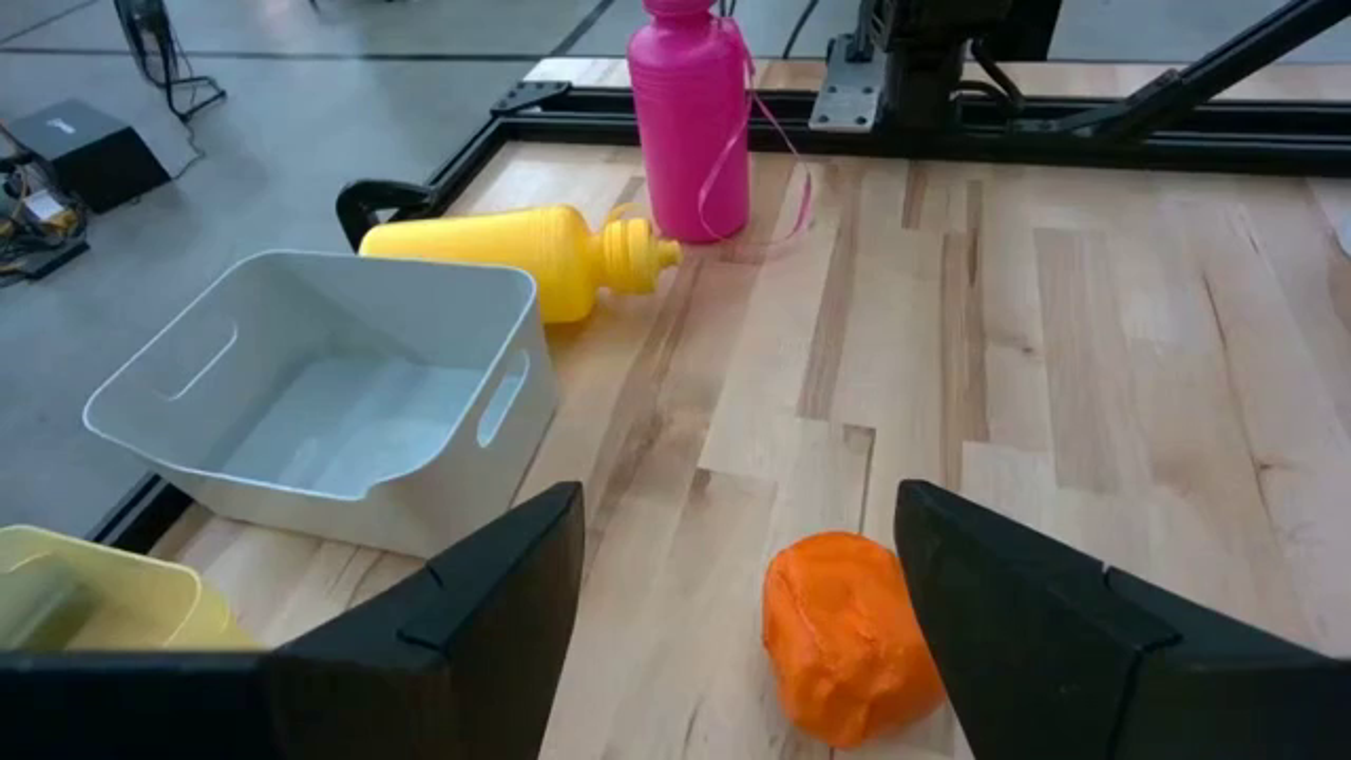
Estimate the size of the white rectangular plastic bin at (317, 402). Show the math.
Real span: about 20.8 cm
Opposite edges: (143, 347), (548, 430)
Span in pixels = sqrt((548 - 143)^2 + (430 - 347)^2) = 413 px
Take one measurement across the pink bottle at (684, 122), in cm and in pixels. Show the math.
Real span: about 7.0 cm
Opposite edges: (638, 122), (748, 122)
Span in pixels = 748 - 638 = 110 px
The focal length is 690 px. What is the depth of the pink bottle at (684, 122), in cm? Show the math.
Depth = focal length * real span / span in pixels = 690 * 7.0 / 110 = 43.9 cm
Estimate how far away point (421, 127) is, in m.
2.71
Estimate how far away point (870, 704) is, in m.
0.22
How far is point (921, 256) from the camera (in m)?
0.46
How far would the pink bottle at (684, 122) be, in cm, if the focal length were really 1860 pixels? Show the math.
Depth = focal length * real span / span in pixels = 1860 * 7.0 / 110 = 118.4 cm
